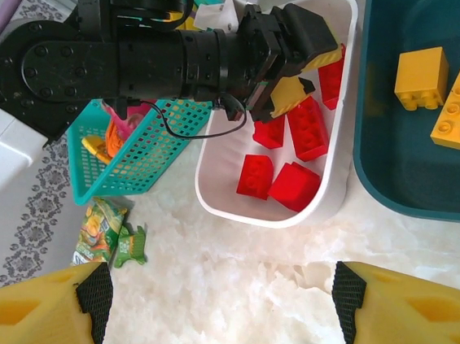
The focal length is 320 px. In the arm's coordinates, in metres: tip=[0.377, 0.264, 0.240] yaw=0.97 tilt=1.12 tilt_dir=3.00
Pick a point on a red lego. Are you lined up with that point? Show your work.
Red lego: at (256, 176)
Spot straight below the gripper: (424, 304)
Gap right in the image: about -0.128 m
Gap up in the image: about 0.137 m
Image right, in the arm's axes = (cos(yaw), sin(yaw)) = (cos(0.97), sin(0.97)) = (0.565, 0.825)
Image up, in the arm's axes = (-sin(yaw), cos(yaw)) = (-0.825, 0.565)
Move = gap right * image right + gap up * image up = -0.128 * (0.565, 0.825) + 0.137 * (-0.825, 0.565) = (-0.185, -0.028) m
New position = tip + move = (0.377, 0.264) + (-0.185, -0.028) = (0.192, 0.236) m
Length of the move = sqrt((-0.185)^2 + (-0.028)^2) = 0.187 m
Lined up (within 0.02 m)? 0.187 >= 0.02, so no
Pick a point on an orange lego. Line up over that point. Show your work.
Orange lego: at (421, 82)
Spot straight below the gripper: (424, 304)
Gap right in the image: about 0.051 m
Gap up in the image: about 0.163 m
Image right, in the arm's axes = (cos(yaw), sin(yaw)) = (cos(0.97), sin(0.97)) = (0.565, 0.825)
Image up, in the arm's axes = (-sin(yaw), cos(yaw)) = (-0.825, 0.565)
Move = gap right * image right + gap up * image up = 0.051 * (0.565, 0.825) + 0.163 * (-0.825, 0.565) = (-0.106, 0.134) m
New position = tip + move = (0.377, 0.264) + (-0.106, 0.134) = (0.271, 0.398) m
Length of the move = sqrt((-0.106)^2 + 0.134^2) = 0.171 m
Already lined up (within 0.02 m)? 0.171 >= 0.02, so no
